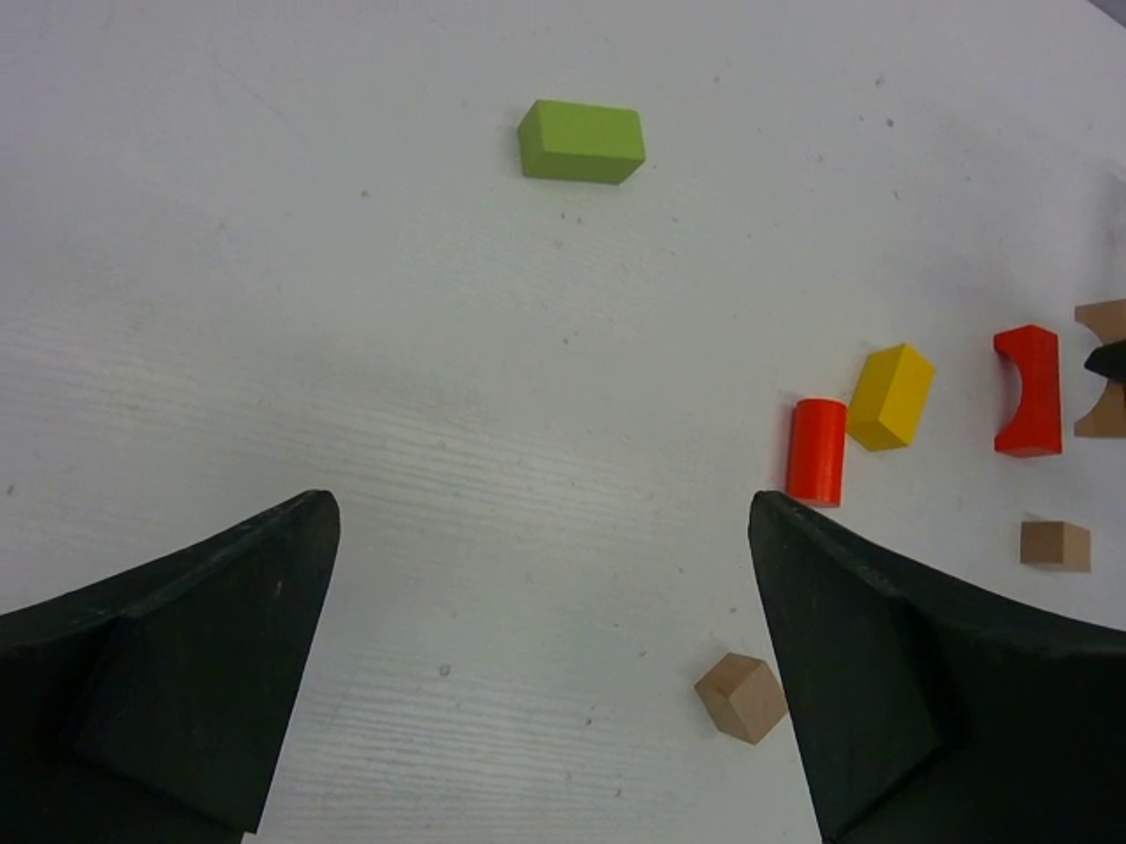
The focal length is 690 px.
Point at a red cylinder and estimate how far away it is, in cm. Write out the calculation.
Pixel: (815, 475)
Opposite edges: (791, 450), (843, 454)
Size in the image = sqrt((843 - 791)^2 + (454 - 450)^2) = 52 px
Actual size ≈ 2.4 cm
Depth = focal length * actual size / size in the image = 690 * 2.4 / 52 = 31.8 cm
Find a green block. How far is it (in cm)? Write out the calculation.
Pixel: (572, 141)
Opposite edges: (519, 137), (643, 146)
Size in the image = sqrt((643 - 519)^2 + (146 - 137)^2) = 124 px
Actual size ≈ 5.4 cm
Depth = focal length * actual size / size in the image = 690 * 5.4 / 124 = 30.0 cm
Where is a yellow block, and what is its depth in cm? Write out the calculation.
Pixel: (889, 400)
Opposite edges: (872, 448), (908, 346)
Size in the image = sqrt((908 - 872)^2 + (448 - 346)^2) = 108 px
Actual size ≈ 5.5 cm
Depth = focal length * actual size / size in the image = 690 * 5.5 / 108 = 35.1 cm
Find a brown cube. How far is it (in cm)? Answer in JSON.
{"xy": [741, 693], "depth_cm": 27.5}
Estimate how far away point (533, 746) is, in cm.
26.0
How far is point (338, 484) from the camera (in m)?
0.246
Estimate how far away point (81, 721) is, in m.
0.074
